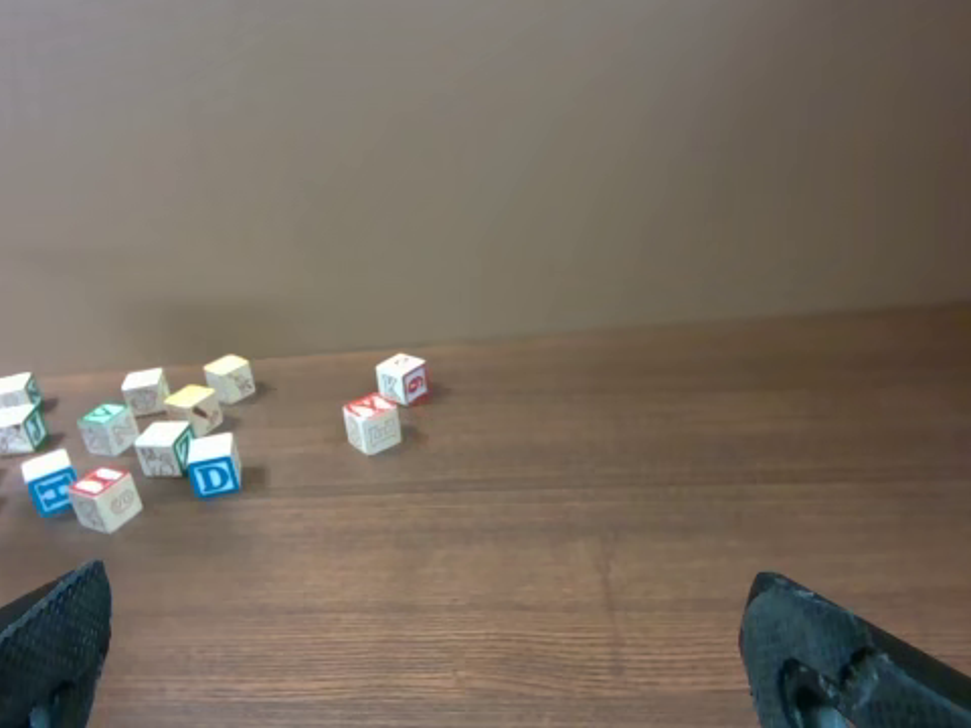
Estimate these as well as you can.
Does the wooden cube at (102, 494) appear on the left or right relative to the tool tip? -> left
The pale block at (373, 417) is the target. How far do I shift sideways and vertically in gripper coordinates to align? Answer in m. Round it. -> left 0.04 m, down 0.16 m
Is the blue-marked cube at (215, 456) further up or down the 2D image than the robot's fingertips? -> up
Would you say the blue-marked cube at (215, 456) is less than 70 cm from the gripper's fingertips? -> yes
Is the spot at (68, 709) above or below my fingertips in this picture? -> below
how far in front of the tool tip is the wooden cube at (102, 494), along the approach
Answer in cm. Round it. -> 27 cm
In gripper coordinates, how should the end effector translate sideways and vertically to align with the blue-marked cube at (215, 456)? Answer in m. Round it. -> left 0.14 m, down 0.17 m
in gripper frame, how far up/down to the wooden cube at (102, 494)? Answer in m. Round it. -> down 0.18 m
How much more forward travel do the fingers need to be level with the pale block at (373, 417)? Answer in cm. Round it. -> 33 cm
